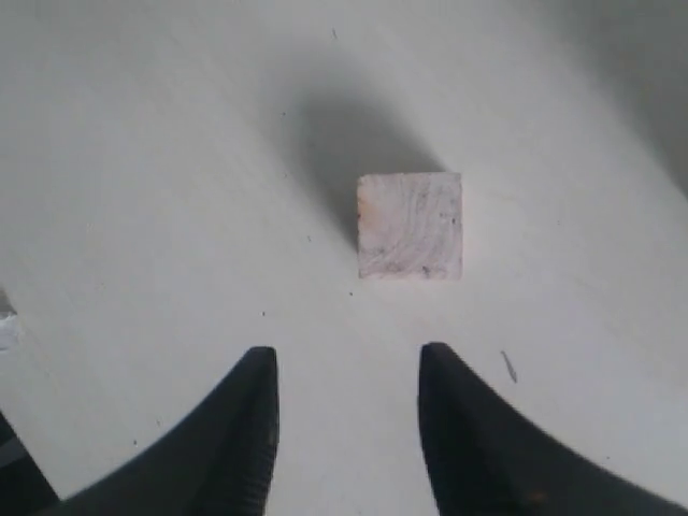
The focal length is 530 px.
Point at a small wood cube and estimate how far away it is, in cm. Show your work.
Position in the image: (410, 212)
Endpoints: (359, 227), (462, 225)
Apparent span = √((462 - 359)² + (227 - 225)²) = 103 px
Physical span ≈ 3.8 cm
Distance = focal length · physical span / apparent span = 530 · 3.8 / 103 = 19.6 cm
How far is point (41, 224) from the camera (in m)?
0.272
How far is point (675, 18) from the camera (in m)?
0.217
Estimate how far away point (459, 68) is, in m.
0.233
